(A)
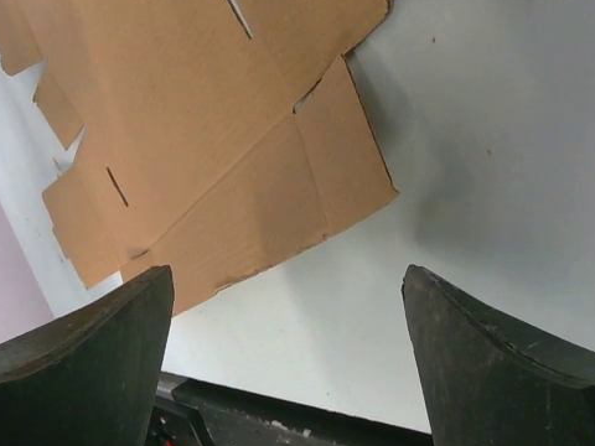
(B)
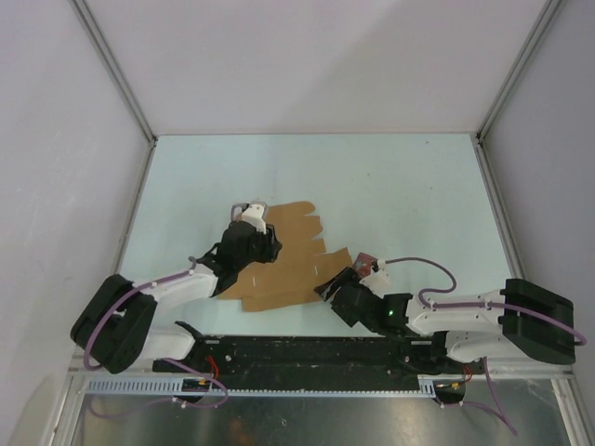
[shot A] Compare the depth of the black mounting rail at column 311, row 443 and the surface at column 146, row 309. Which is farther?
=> the black mounting rail at column 311, row 443
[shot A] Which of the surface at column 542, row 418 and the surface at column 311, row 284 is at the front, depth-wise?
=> the surface at column 542, row 418
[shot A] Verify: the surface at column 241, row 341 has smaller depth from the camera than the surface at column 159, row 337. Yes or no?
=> no
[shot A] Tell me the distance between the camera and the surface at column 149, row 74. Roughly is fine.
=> 0.24 meters
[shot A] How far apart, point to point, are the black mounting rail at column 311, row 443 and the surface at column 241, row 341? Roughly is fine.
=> 0.07 meters
